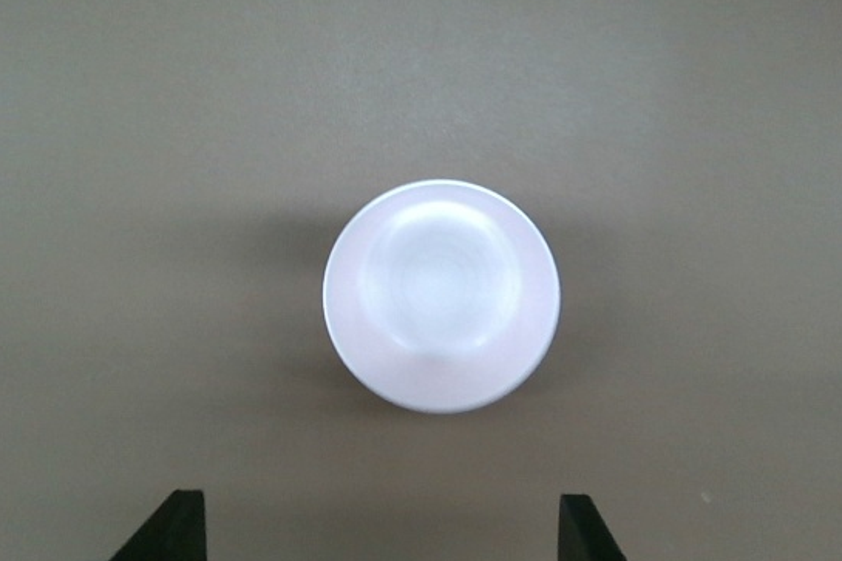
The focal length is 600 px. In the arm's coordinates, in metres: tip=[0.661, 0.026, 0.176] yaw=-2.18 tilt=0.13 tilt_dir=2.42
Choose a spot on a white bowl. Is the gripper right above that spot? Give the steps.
White bowl: pixel (442, 294)
Spot straight below the gripper: (407, 324)
Error right in the image ≈ 0.021 m
Error up in the image ≈ 0.016 m
Image right, in the arm's axes = (cos(yaw), sin(yaw)) = (cos(-2.18), sin(-2.18)) = (-0.572, -0.820)
Image up, in the arm's axes = (-sin(yaw), cos(yaw)) = (0.820, -0.572)
Move = error right × image right + error up × image up = 0.021 × (-0.572, -0.820) + 0.016 × (0.820, -0.572) = (0.001, -0.026) m
Goal = tip + move = (0.661, 0.026) + (0.001, -0.026) = (0.662, 0.000) m
Length of the move = √(0.001² + (-0.026)²) = 0.026 m
Lined up (within 0.02 m)? 0.026 ≥ 0.02, so no
